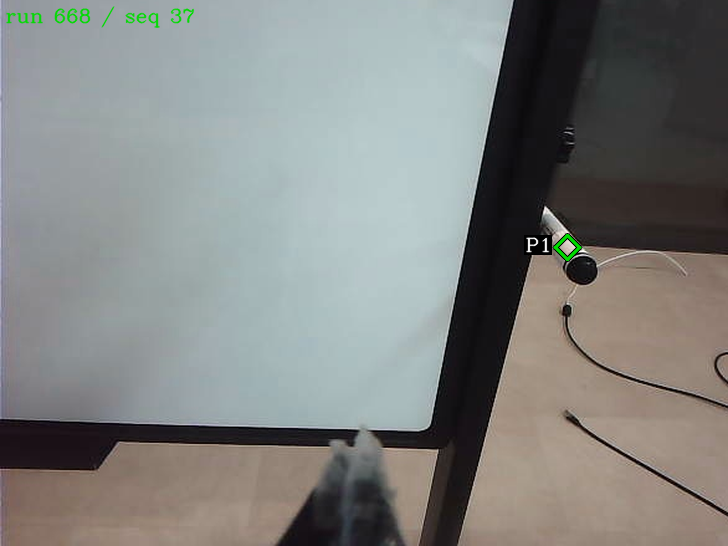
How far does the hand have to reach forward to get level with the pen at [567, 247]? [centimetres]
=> 18.3 cm.
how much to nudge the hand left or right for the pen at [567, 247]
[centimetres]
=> Right 8.7 cm.
